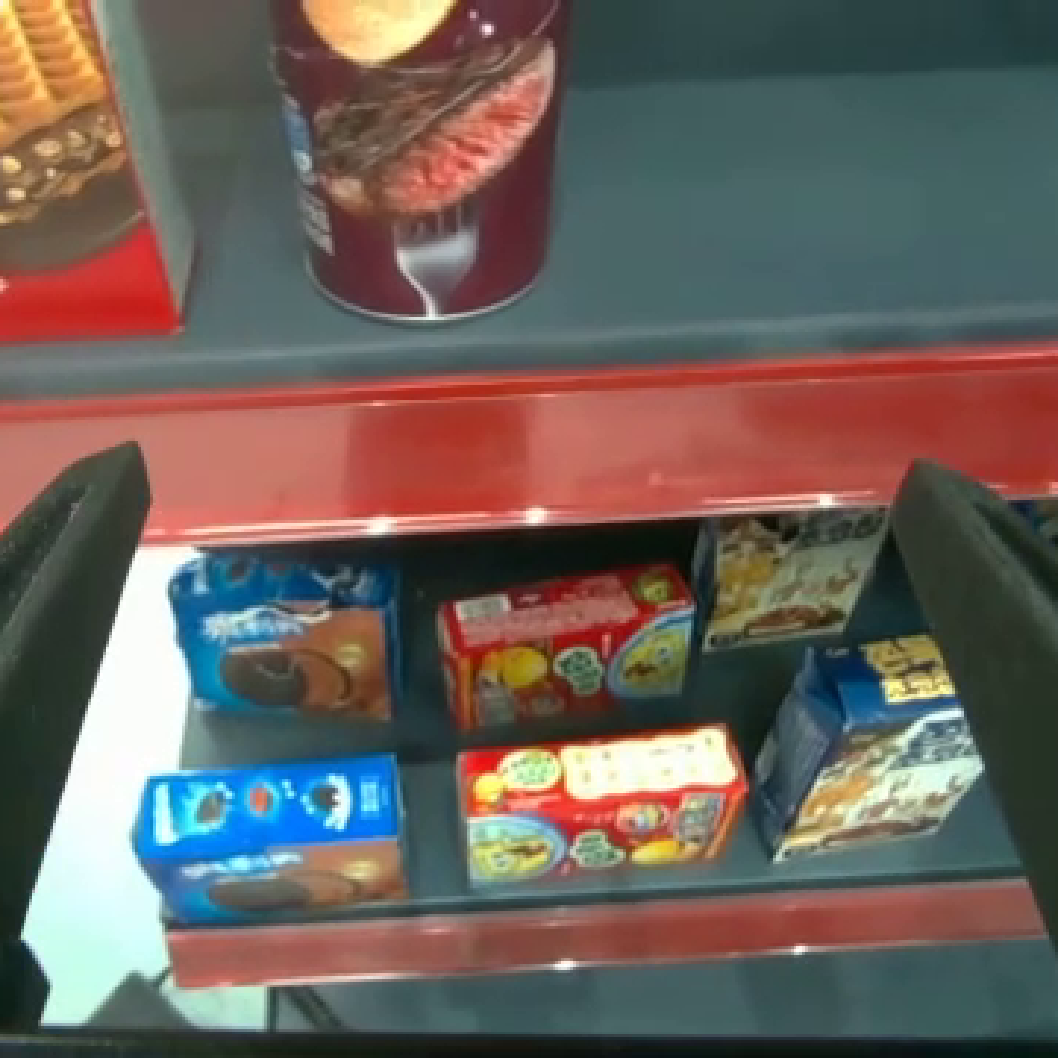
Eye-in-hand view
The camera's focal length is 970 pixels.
Determine the length of the orange box located at [603, 803]. A rough figure will do. Write numbers in words. Answer: Fourteen centimetres
Quick one: the maroon can located at [421, 77] or the orange box located at [603, 803], which is farther out from the camera? Answer: The orange box
What is the distance between the orange box located at [603, 803] and the maroon can located at [421, 77], measured point to point? A rough figure will do. Write numbers in words. Answer: Thirty-six centimetres
